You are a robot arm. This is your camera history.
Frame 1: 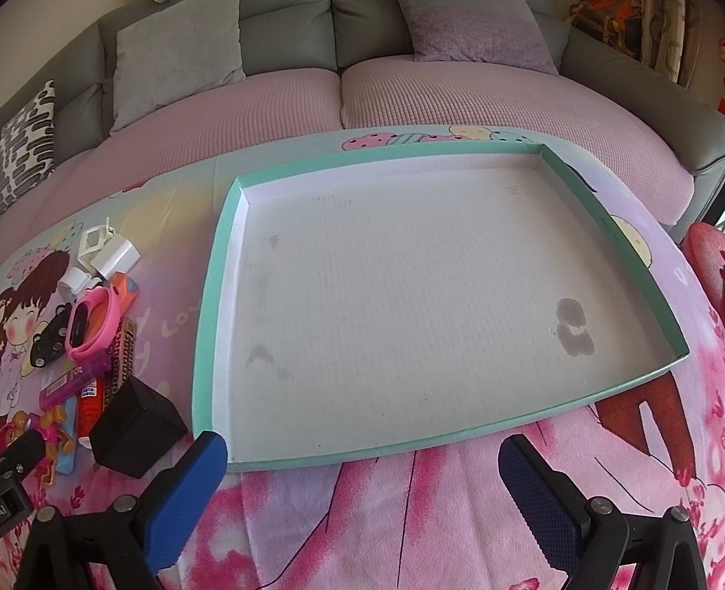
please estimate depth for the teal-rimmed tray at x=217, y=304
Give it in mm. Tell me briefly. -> The teal-rimmed tray at x=217, y=304 sits about 194 mm away.
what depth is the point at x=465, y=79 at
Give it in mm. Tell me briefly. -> About 506 mm.
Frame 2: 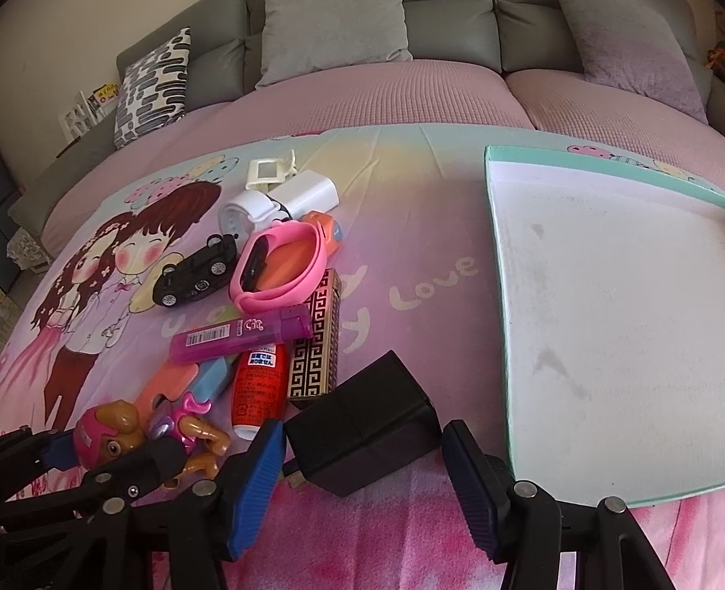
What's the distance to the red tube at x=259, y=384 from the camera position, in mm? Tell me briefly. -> Roughly 148 mm from the viewpoint.
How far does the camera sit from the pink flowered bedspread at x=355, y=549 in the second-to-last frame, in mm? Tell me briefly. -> 120 mm, roughly.
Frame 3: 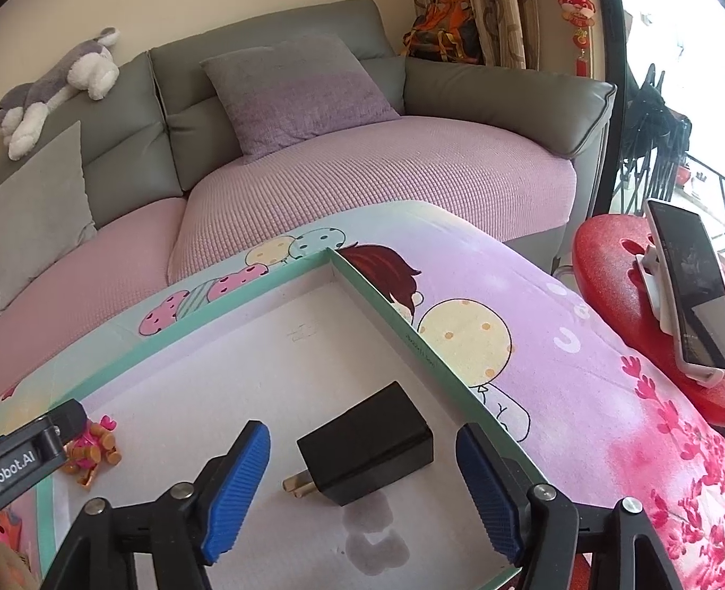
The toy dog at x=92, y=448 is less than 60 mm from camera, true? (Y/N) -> N
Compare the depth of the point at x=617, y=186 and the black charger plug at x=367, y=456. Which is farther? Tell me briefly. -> I think the point at x=617, y=186.
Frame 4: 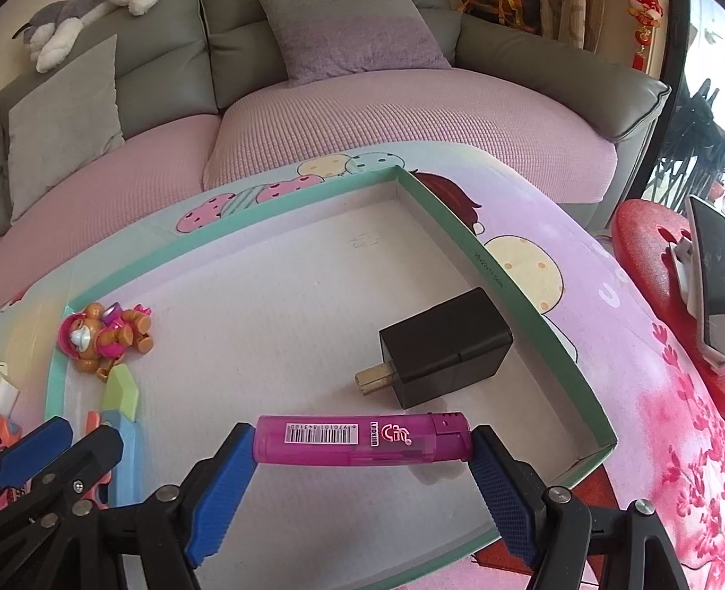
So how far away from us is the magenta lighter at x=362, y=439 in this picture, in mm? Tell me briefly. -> Roughly 106 mm.
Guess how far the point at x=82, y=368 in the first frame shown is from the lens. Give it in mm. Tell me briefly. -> Somewhere near 167 mm.
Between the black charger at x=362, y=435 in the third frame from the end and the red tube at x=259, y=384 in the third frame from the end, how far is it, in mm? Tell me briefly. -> About 70 mm apart.
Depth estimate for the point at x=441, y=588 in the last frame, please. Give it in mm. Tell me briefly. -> About 95 mm.
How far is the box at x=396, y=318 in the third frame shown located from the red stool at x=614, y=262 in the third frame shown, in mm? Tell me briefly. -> Around 243 mm.
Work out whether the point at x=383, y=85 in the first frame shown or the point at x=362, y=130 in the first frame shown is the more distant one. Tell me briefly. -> the point at x=383, y=85 in the first frame shown
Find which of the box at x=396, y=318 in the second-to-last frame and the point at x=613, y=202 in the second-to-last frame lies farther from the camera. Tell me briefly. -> The point at x=613, y=202 in the second-to-last frame, I'd say.
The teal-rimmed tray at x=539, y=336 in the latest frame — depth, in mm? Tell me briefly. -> Approximately 147 mm.
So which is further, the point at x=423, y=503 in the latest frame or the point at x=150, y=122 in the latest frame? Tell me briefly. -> The point at x=150, y=122 in the latest frame lies farther out.
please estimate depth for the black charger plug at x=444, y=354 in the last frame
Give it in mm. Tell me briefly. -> Roughly 126 mm from the viewpoint.
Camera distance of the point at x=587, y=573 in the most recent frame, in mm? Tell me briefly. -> Its depth is about 84 mm.
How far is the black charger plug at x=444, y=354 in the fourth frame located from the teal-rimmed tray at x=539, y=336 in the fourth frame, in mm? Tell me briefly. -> roughly 61 mm
